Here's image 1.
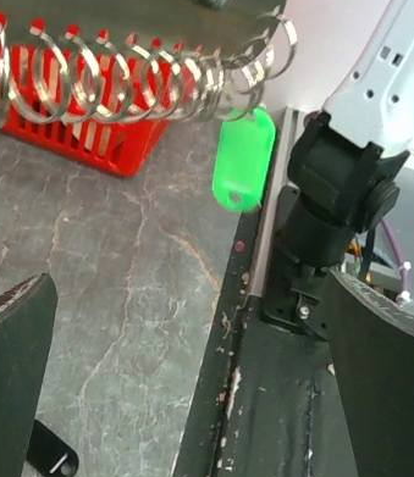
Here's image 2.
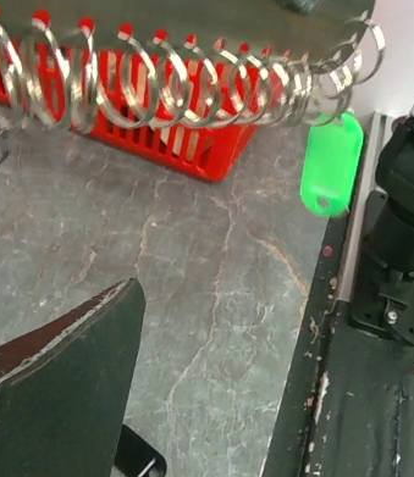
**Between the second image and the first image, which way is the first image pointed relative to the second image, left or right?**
Right

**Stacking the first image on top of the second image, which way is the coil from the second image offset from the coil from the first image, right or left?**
Right

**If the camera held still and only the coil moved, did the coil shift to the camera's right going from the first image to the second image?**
Yes

